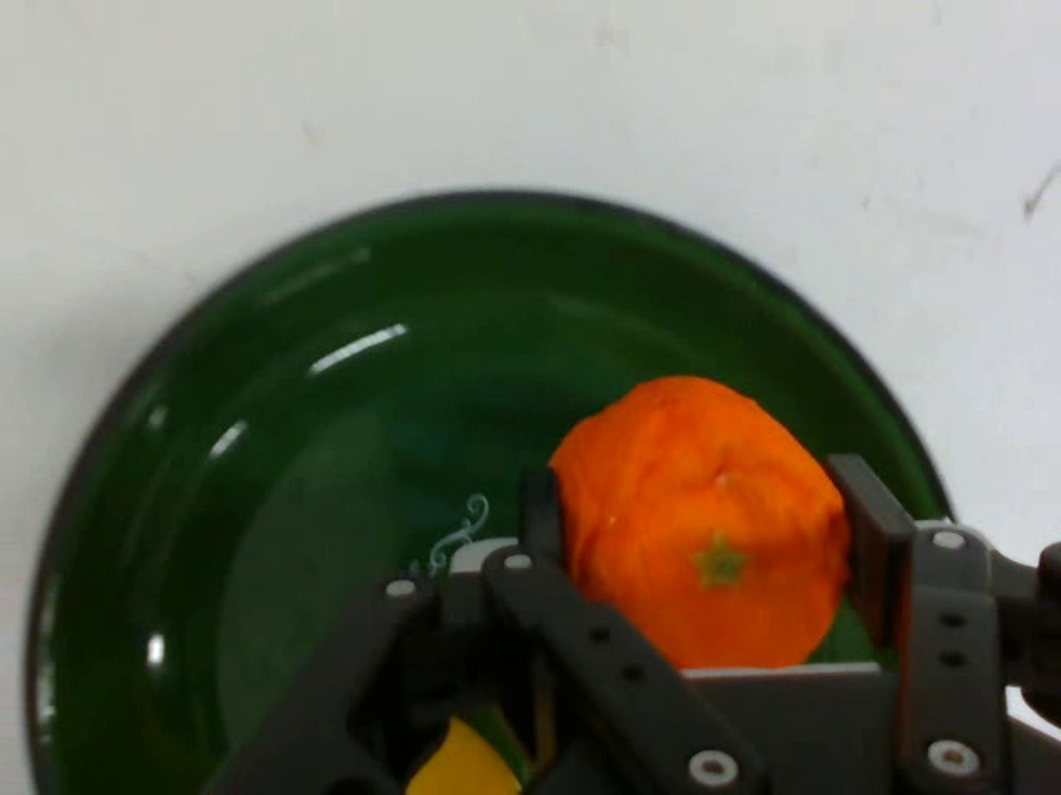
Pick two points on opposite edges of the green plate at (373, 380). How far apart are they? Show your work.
Actual span ≈ 19.8 cm
Edge pixels: (35, 594), (806, 306)
Span in the image = √((806 − 35)² + (594 − 306)²) = 823 px
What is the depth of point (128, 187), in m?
0.280
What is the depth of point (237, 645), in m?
0.266
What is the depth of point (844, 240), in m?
0.284
